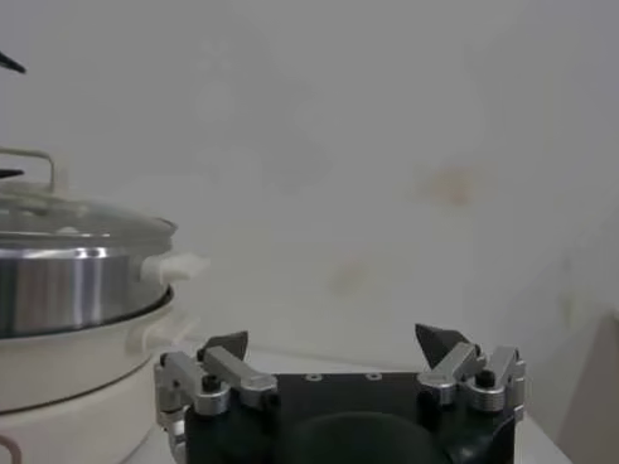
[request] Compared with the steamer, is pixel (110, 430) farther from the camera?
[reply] Yes.
